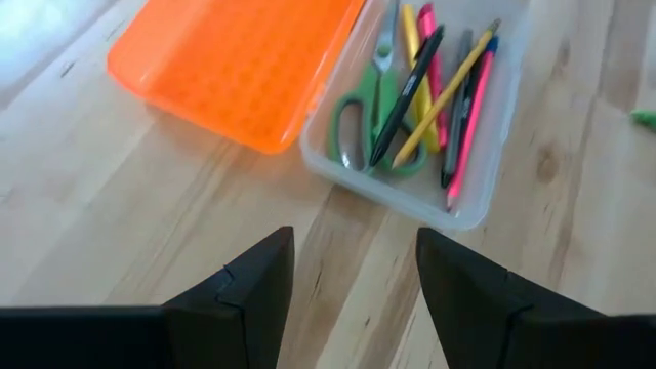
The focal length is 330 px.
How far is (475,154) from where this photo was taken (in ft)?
0.851

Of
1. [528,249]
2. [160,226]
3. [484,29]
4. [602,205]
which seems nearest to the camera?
[160,226]

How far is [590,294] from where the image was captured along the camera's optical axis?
0.250m

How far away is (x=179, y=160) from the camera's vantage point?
0.759ft

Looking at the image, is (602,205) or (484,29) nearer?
(602,205)

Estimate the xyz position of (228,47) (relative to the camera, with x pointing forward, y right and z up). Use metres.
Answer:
(0.260, -0.080, 0.110)

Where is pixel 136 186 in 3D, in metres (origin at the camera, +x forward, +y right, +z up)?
(0.221, -0.130, 0.001)

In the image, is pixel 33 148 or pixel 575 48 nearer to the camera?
pixel 33 148

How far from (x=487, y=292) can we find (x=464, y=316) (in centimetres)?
1.2

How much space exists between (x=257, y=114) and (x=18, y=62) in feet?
0.564

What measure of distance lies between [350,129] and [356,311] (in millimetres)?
129

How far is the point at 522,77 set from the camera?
30.6 centimetres

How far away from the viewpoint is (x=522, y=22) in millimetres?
288

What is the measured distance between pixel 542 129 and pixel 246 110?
0.834ft

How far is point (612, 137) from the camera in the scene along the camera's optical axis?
0.301 meters

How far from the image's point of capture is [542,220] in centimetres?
26.3

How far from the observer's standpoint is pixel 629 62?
33.5 cm
